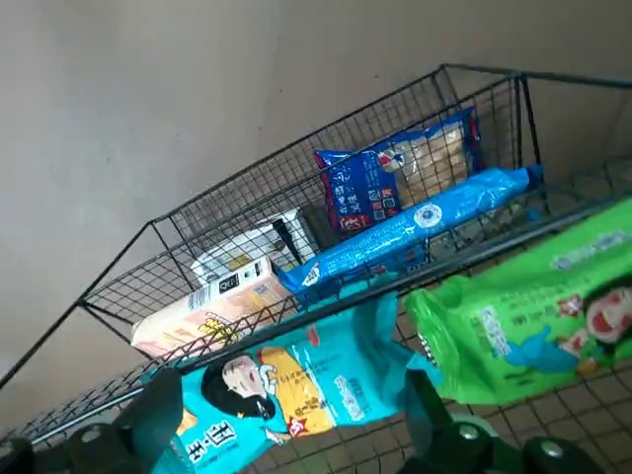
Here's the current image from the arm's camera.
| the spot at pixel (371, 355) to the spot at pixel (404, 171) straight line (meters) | 0.331 |
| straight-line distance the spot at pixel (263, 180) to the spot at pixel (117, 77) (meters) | 0.240 |
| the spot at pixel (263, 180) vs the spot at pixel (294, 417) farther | spot at pixel (263, 180) |
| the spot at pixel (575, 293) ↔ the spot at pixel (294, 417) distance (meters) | 0.108 |
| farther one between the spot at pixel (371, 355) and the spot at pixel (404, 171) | spot at pixel (404, 171) |
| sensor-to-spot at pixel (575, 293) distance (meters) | 0.124 |
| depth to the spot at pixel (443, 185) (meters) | 0.451 |
